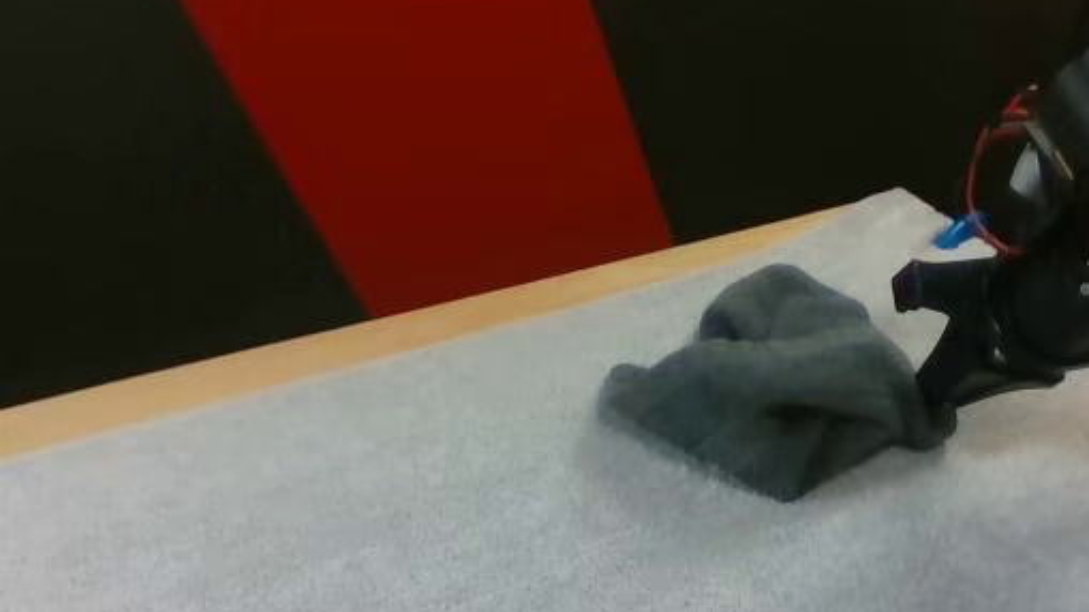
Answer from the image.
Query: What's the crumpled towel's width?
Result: 11.7 cm
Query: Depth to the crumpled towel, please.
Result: 64.5 cm
